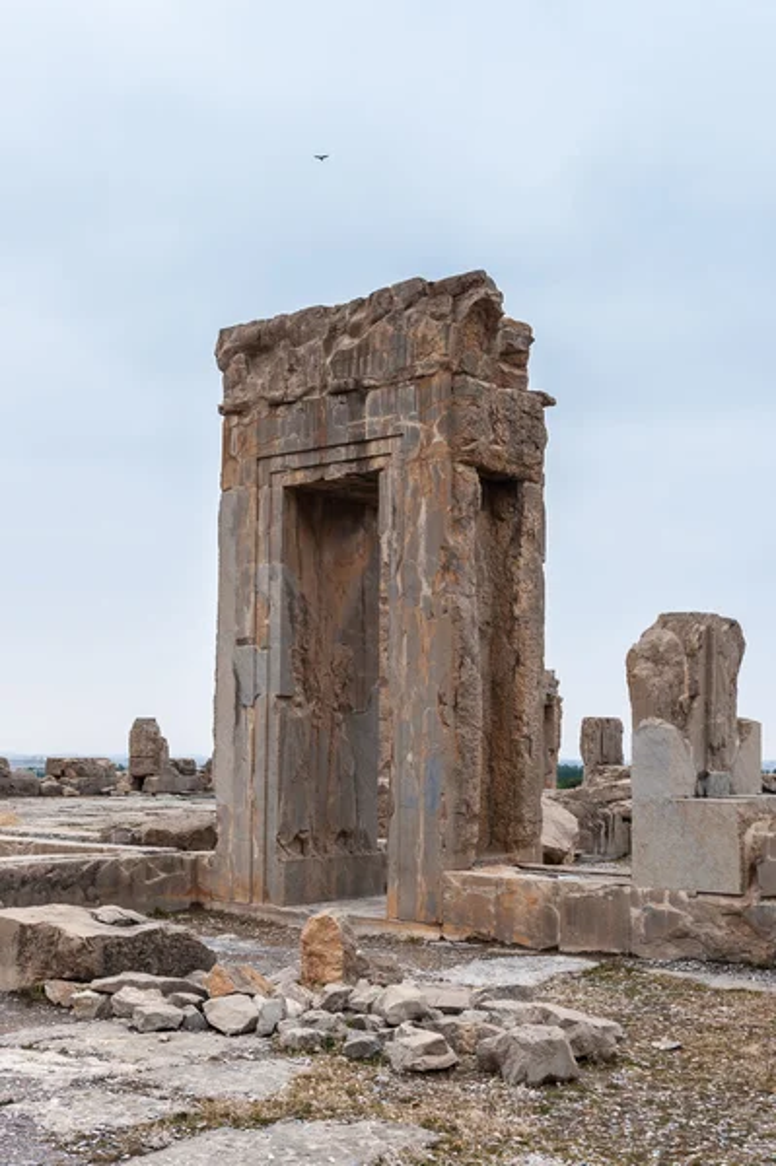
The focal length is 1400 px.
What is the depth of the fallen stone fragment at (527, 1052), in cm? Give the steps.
Edge pixels: (477, 1063), (572, 1048)
Physical size ≈ 33.4 cm
Apparent size = √((572 - 477)² + (1063 - 1048)²) = 96 px
Depth = focal length × physical size / apparent size = 1400 × 33.4 / 96 = 487.1 cm
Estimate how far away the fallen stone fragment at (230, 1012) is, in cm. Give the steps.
Edge pixels: (203, 1013), (258, 1013)
Physical size ≈ 22.2 cm
Apparent size = 258 - 203 = 55 px
Depth = focal length × physical size / apparent size = 1400 × 22.2 / 55 = 565.1 cm
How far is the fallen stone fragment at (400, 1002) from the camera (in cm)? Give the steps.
Edge pixels: (372, 1008), (429, 1008)
Physical size ≈ 22.4 cm
Apparent size = 429 - 372 = 57 px
Depth = focal length × physical size / apparent size = 1400 × 22.4 / 57 = 550.2 cm
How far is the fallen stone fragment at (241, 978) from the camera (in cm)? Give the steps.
Edge pixels: (203, 981), (268, 980)
Physical size ≈ 27.7 cm
Apparent size = √((268 - 203)² + (981 - 980)²) = 65 px
Depth = focal length × physical size / apparent size = 1400 × 27.7 / 65 = 596.6 cm
